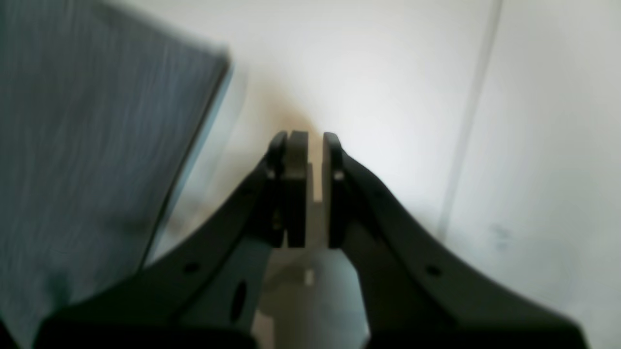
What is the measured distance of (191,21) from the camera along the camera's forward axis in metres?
0.160

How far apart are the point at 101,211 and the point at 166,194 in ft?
0.114

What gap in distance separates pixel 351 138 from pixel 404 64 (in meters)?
0.051

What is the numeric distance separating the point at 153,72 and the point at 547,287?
26.8cm

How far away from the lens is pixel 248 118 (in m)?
0.163

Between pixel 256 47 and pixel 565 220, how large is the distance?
0.207 meters

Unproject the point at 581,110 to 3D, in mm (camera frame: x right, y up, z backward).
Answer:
(150, 36, -145)

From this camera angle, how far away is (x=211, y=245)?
63mm

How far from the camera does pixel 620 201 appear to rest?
0.148 meters

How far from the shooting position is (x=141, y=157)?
15.8 centimetres

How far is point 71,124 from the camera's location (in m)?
0.148

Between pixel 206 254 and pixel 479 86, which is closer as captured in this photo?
pixel 206 254

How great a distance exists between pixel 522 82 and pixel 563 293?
128 millimetres

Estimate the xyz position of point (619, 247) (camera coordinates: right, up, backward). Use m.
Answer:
(0.179, -0.042, -0.151)

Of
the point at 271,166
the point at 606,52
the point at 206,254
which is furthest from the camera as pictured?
the point at 606,52

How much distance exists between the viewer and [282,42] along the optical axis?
0.156 m

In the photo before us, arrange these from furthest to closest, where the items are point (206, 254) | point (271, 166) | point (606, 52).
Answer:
point (606, 52) > point (271, 166) > point (206, 254)

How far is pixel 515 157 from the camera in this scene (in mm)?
151

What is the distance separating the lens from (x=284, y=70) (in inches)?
6.22

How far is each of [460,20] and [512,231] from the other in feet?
0.410

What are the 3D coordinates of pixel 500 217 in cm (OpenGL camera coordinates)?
(11.2, -2.5, -15.6)

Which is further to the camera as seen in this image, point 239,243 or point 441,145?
point 441,145

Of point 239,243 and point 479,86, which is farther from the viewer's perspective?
point 479,86
